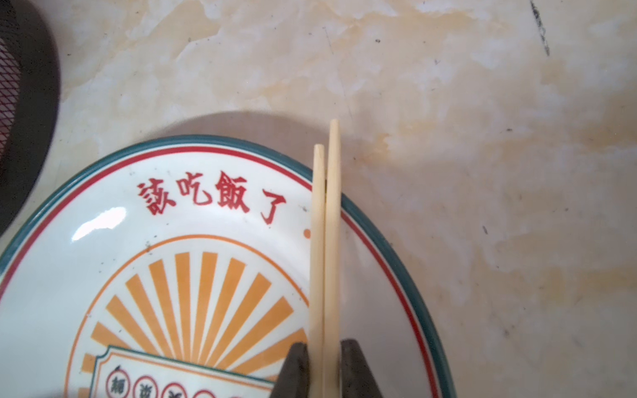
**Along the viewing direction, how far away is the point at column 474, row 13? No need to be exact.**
Around 126 mm

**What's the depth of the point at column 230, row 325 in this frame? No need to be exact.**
Around 118 mm

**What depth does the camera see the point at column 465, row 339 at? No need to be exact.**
Around 105 mm

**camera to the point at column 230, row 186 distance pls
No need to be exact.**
Around 119 mm

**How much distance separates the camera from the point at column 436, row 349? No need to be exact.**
Around 86 mm

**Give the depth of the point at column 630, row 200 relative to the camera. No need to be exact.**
Around 102 mm

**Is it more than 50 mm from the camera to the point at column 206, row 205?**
Yes

